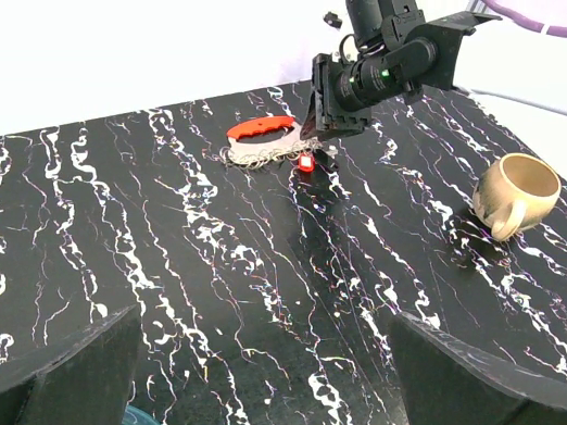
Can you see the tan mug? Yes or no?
yes
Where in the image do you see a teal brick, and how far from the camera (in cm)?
can't see any teal brick
